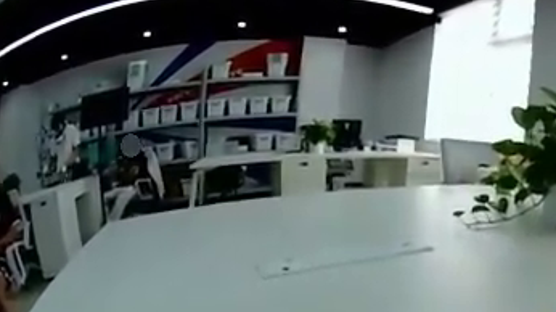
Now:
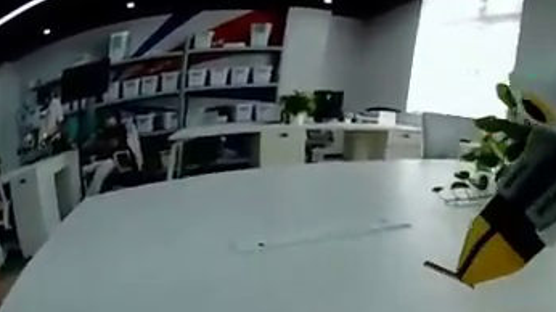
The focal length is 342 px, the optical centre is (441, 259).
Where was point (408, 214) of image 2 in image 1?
[431, 238]
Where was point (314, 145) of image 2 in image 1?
[334, 174]
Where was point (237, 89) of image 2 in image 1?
[256, 119]
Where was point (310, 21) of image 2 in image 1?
[326, 51]
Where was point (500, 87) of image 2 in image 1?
[516, 110]
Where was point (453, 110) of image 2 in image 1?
[471, 135]
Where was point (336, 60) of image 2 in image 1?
[353, 89]
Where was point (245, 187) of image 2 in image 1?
[266, 213]
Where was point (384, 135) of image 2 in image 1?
[404, 163]
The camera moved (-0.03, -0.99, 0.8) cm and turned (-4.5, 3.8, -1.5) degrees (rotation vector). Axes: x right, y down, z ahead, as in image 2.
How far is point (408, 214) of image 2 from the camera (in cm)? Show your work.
In image 1: (431, 238)
Lens distortion: small
Without the rotation = (431, 238) rotated by (4.5, -3.8, 1.5) degrees = (409, 210)
Parallax in y = 210 - 214 = -4 px, too small to triangulate
Depth ≈ 63.7 cm
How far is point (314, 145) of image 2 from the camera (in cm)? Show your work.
In image 1: (334, 174)
Lens distortion: too large to triangulate
Depth ≈ 391.6 cm
